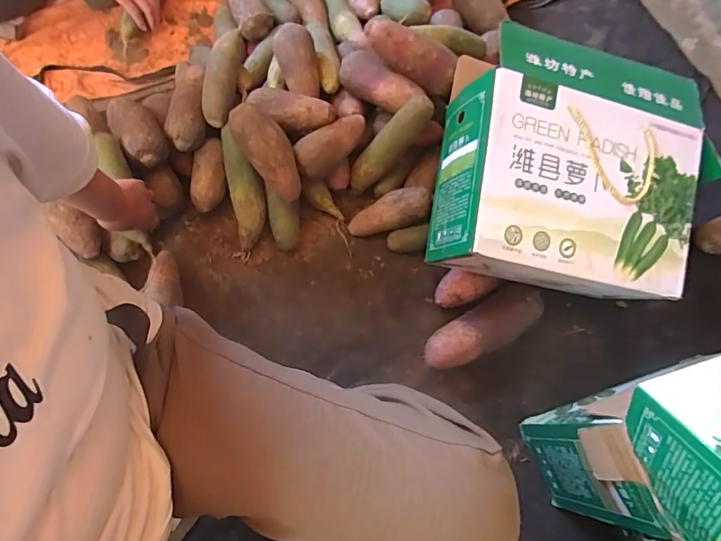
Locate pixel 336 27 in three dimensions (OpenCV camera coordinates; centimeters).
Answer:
(-5.4, -48.0, 93.5)

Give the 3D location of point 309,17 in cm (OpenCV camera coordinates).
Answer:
(-10.6, -49.6, 92.2)

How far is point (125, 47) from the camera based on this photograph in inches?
34.97

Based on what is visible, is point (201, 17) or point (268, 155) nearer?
point (268, 155)

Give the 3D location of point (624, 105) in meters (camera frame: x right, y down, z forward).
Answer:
(0.373, -0.234, 0.716)

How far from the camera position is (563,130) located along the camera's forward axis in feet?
2.221

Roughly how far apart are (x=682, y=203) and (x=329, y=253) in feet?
1.768

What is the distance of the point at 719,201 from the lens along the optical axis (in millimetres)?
933

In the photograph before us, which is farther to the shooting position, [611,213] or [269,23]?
[269,23]

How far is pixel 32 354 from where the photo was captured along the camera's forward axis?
221mm

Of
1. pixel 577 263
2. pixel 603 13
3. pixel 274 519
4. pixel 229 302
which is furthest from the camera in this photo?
pixel 603 13

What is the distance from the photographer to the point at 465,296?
0.796m

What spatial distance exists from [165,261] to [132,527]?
1.691 feet

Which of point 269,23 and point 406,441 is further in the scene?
point 269,23

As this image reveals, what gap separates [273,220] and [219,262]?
0.123 meters

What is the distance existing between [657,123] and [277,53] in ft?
1.959

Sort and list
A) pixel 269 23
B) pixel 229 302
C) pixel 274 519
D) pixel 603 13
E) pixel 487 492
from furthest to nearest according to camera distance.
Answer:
1. pixel 603 13
2. pixel 269 23
3. pixel 229 302
4. pixel 274 519
5. pixel 487 492

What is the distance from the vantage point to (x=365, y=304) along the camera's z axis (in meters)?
0.812

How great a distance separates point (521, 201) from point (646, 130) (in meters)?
0.230

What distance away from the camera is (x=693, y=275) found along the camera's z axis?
0.896 metres

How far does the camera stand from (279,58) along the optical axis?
79.3 cm

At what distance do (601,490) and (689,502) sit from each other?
144mm

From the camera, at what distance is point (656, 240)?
28.24 inches
